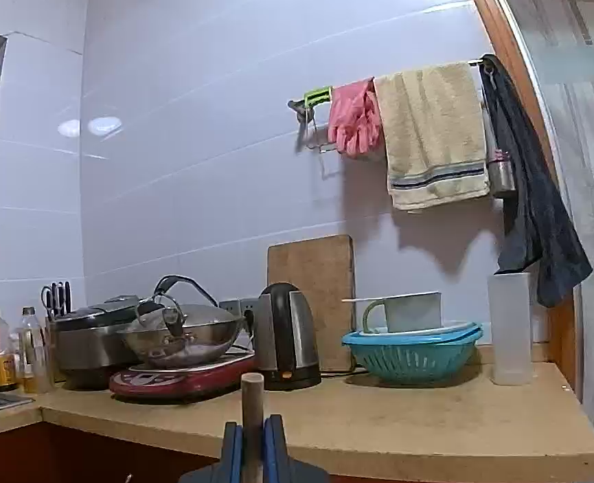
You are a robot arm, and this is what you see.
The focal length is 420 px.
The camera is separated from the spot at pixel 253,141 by 1.306 m.
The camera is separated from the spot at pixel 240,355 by 0.989 m.
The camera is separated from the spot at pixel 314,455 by 0.508 m.
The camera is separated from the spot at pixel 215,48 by 1.418 m.
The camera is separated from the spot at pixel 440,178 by 0.945 m.
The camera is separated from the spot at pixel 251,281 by 1.264 m.
